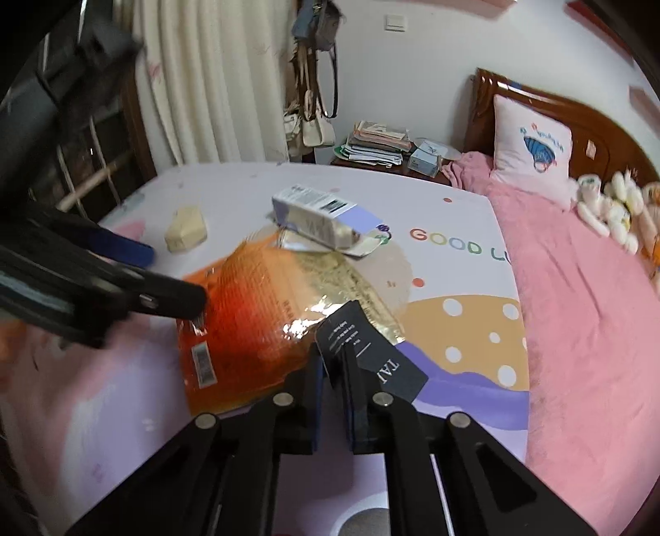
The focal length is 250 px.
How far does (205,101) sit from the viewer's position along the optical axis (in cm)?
42.0

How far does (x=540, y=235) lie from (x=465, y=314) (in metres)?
0.534

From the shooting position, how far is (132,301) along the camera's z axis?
0.070 metres

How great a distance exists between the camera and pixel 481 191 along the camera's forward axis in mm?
628

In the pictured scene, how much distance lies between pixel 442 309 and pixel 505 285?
0.082 metres

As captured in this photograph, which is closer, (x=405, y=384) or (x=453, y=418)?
(x=453, y=418)

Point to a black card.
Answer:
(371,351)

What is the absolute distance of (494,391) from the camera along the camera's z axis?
135 millimetres

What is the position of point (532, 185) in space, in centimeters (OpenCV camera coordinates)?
(69.2, -33.6, 61.1)

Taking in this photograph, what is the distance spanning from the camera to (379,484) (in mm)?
105

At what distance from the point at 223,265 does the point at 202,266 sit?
60 mm

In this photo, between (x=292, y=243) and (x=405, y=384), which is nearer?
(x=405, y=384)

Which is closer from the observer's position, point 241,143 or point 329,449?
point 329,449

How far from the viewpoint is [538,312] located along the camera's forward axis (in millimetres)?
324

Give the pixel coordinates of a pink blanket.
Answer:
[578, 289]

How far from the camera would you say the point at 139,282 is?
0.253 ft

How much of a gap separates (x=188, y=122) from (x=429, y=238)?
0.558 metres

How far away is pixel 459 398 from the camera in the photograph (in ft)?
0.447

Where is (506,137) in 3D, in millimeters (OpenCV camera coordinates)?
(620, -516, 617)

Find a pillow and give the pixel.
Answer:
[532, 149]
